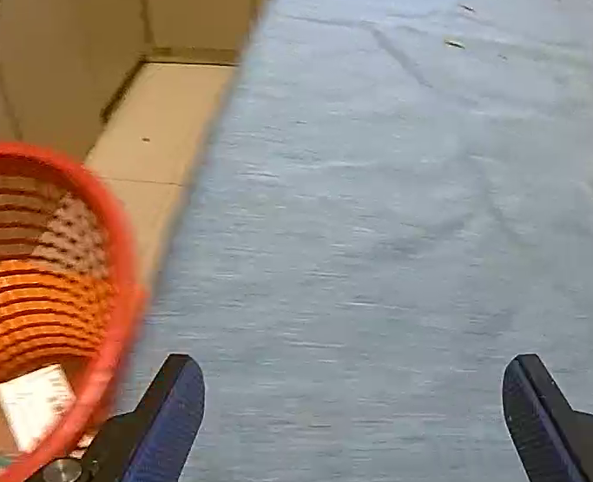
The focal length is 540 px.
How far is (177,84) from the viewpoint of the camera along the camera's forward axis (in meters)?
1.628

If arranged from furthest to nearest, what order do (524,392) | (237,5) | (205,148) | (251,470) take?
(237,5) > (205,148) > (251,470) > (524,392)

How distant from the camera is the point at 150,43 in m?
1.642

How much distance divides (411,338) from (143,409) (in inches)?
5.09

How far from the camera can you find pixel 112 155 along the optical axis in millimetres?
1384

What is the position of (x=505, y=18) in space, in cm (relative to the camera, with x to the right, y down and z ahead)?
(18.5, -20.0, 42.4)

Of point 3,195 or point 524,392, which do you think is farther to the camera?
point 3,195

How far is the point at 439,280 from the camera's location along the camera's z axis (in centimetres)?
22.3

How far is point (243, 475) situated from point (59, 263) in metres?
0.187

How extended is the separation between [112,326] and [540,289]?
0.594ft

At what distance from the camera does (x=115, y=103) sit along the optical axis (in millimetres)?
1497

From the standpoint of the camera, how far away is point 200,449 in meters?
0.169

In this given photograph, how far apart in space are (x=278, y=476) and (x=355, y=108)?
0.704 ft

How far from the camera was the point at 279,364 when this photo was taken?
19.3 cm

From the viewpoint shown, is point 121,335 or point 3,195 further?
point 3,195

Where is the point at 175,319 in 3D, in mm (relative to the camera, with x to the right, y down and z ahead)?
(-47, 30, 203)

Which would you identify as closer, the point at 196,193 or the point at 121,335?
the point at 121,335

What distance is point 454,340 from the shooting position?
202 mm

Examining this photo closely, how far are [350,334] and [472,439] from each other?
0.061m

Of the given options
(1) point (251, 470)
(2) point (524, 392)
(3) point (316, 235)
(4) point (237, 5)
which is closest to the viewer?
(2) point (524, 392)

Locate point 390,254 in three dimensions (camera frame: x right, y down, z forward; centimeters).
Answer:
(4.1, 0.6, 23.1)

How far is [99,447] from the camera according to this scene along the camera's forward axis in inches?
3.33

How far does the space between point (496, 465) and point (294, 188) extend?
0.154 meters
